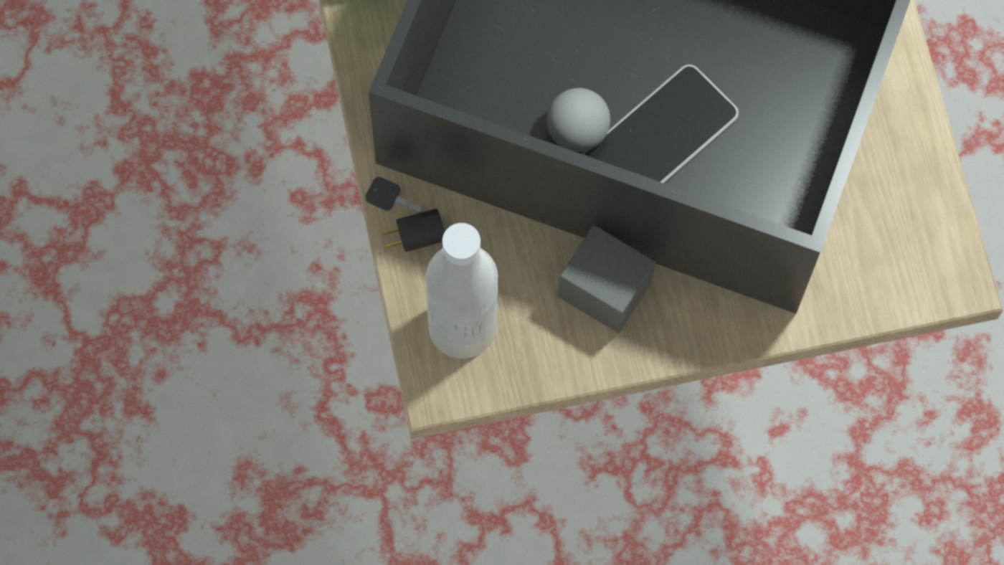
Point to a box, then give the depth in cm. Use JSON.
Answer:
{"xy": [606, 279], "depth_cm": 227.5}

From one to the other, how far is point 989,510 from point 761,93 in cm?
98.0

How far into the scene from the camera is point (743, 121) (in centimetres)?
238.4

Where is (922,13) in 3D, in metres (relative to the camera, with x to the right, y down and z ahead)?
(0.542, -0.346, 3.391)

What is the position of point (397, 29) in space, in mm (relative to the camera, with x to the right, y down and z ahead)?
(-88, -214, 2227)

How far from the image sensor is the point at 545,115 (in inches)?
93.84

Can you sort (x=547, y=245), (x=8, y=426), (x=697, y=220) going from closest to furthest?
(x=697, y=220) → (x=547, y=245) → (x=8, y=426)

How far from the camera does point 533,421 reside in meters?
3.217

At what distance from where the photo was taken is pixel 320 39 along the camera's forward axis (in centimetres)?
337.1

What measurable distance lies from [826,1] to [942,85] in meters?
0.988

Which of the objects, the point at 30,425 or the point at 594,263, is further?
the point at 30,425

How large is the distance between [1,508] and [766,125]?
4.036 feet

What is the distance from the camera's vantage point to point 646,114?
2.376 metres

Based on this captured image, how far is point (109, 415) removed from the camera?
126.54 inches

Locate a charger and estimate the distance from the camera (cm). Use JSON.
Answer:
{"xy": [418, 230], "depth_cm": 233.0}

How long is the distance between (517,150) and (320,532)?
107.2 cm

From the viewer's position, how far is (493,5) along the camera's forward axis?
2417mm

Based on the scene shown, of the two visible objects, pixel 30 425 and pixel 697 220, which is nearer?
pixel 697 220

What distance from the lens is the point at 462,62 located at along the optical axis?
2399 millimetres
